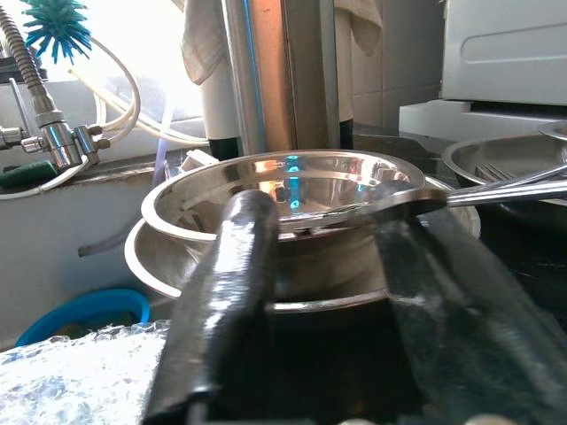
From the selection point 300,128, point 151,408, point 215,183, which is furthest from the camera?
point 300,128

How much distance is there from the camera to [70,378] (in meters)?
0.10

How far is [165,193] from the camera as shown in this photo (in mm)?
194

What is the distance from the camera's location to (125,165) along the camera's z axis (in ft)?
1.70

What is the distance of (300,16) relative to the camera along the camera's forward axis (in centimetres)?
33.2

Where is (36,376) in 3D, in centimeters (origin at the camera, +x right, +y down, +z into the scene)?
(-6.8, 4.8, 10.0)

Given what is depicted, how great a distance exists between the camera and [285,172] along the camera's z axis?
22.9cm

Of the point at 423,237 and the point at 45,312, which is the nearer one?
the point at 423,237

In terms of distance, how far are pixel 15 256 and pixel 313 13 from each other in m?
0.49

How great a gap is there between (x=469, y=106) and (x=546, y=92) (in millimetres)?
95

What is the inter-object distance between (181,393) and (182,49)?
1.346ft

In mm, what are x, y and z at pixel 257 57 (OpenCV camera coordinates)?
(-22, -142, 340)

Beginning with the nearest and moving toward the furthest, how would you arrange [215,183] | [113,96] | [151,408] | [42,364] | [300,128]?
[151,408], [42,364], [215,183], [300,128], [113,96]

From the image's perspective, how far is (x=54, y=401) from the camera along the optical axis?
0.09 metres

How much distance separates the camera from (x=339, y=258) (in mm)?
142

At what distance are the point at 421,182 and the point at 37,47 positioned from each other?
1.211 feet

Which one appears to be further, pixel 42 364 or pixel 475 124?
pixel 475 124

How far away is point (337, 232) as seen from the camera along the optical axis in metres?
0.13

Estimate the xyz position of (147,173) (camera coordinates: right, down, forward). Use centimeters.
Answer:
(-18.8, -4.6, 50.3)

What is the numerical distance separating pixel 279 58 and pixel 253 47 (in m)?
0.03

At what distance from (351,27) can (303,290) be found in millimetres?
427

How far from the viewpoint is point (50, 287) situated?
0.51 m

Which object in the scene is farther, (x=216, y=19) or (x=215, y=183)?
(x=216, y=19)
